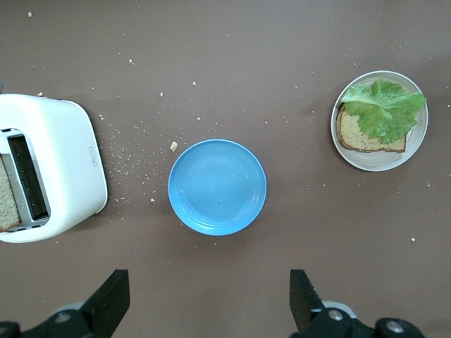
Please give the horizontal and the vertical move that line up the jaws with the toaster @ (49, 149).
Left: 25.2cm, then up: 7.5cm
you're the gripper. is the blue plate @ (216, 186) less than 60cm from your fingertips?
Yes
How far forward must the end effector still travel before its fingertips draw even with the toaster @ (49, 149)?
About 24.0cm
